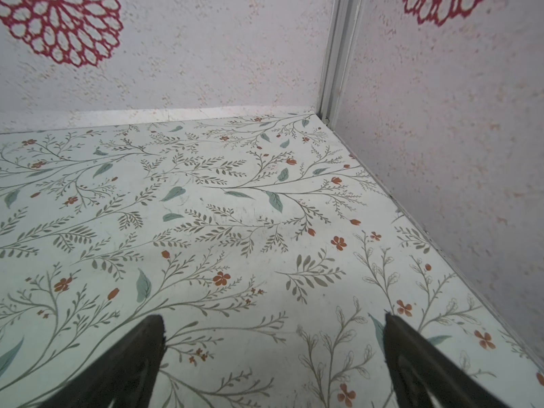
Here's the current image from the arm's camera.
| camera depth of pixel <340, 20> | 413mm |
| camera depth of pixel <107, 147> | 358mm |
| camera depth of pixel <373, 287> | 218mm |
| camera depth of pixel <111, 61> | 394mm |
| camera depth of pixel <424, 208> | 330mm |
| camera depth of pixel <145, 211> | 272mm |
